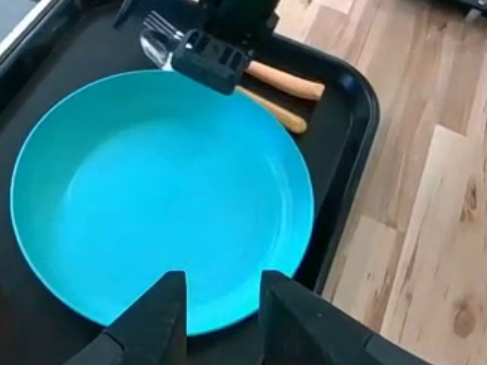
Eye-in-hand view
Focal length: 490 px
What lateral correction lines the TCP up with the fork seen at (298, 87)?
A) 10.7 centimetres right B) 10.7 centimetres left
A
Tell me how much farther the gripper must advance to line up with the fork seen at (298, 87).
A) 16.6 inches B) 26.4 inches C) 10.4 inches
A
